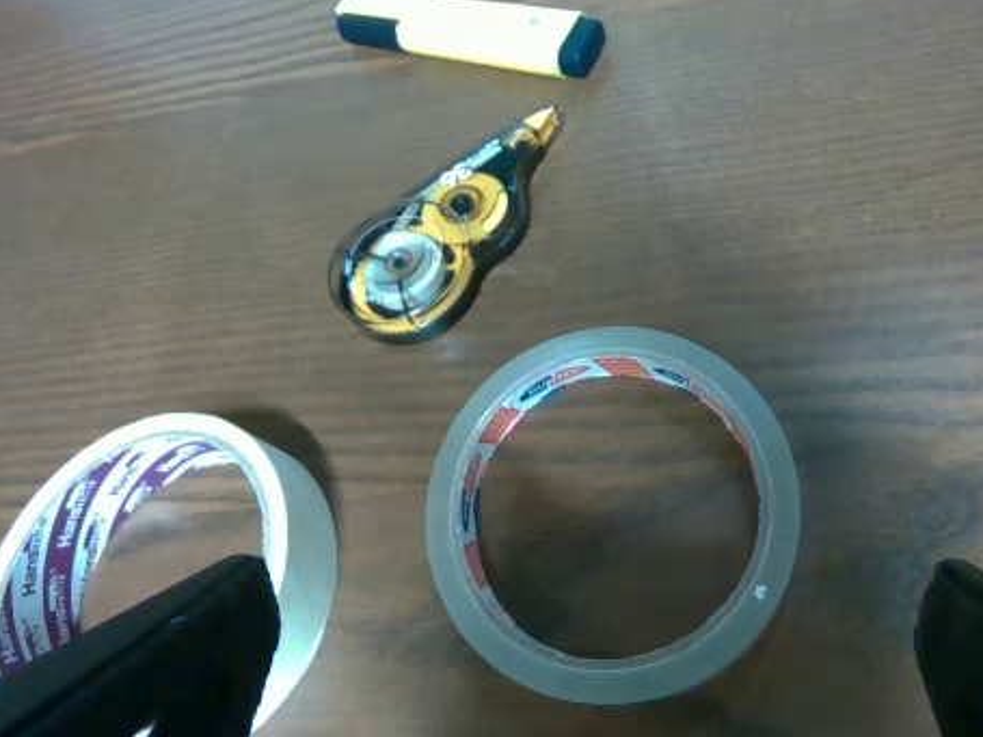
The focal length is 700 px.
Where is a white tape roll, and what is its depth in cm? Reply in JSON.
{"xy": [27, 619], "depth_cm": 19.0}
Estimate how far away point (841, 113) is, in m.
0.227
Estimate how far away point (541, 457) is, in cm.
19.6
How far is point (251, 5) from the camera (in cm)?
33.3
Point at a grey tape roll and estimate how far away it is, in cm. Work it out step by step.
Pixel: (616, 351)
Opposite edges: (426, 515), (798, 515)
Size in pixels = 798 − 426 = 372 px
Physical size ≈ 9.3 cm
Distance from the camera = focal length × physical size ÷ size in pixels = 700 × 9.3 ÷ 372 = 17.5 cm
